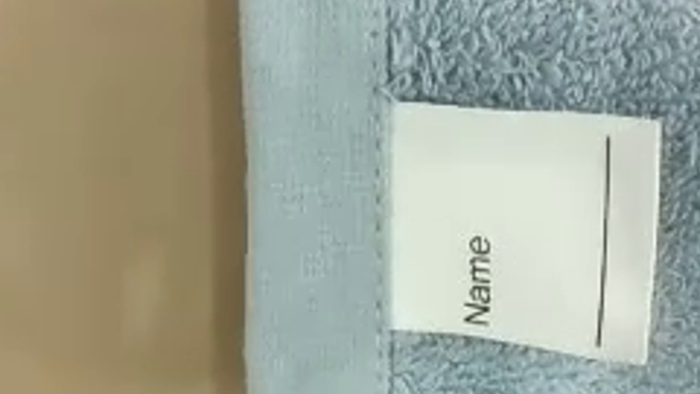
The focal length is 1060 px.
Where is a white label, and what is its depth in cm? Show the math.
Pixel: (526, 234)
Edges: (387, 224), (654, 241)
Size in pixels = √((654 - 387)² + (241 - 224)²) = 268 px
Real size ≈ 3.6 cm
Depth = focal length × real size / size in pixels = 1060 × 3.6 / 268 = 14.2 cm
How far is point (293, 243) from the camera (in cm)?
13.5
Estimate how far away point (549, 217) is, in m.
0.133
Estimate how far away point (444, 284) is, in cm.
13.7
